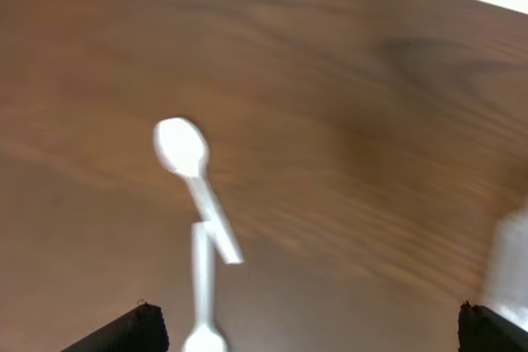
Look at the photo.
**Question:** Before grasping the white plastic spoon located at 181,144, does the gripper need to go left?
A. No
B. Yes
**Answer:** B

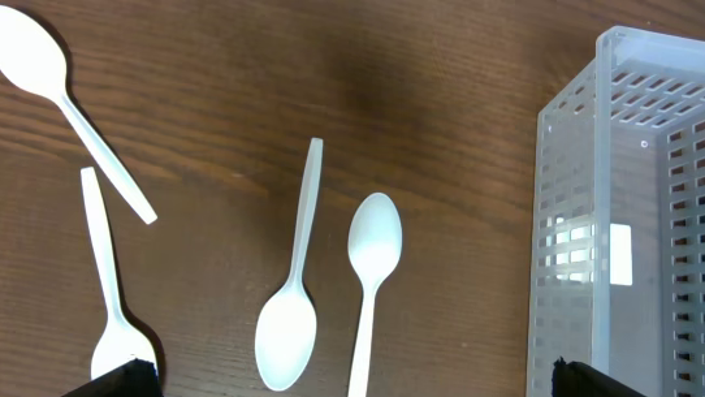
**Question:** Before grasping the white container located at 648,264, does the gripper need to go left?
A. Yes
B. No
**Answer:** B

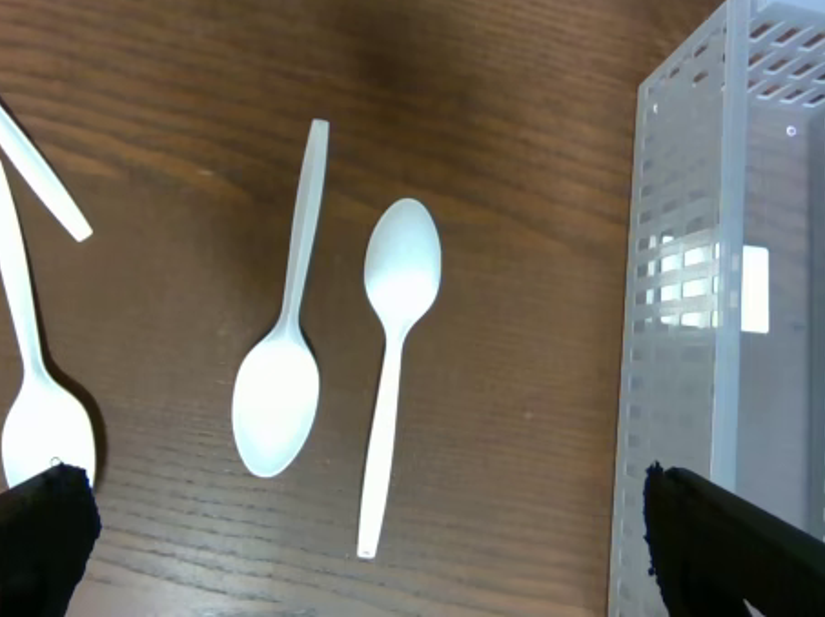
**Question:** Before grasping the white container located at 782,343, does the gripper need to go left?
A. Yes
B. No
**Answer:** B

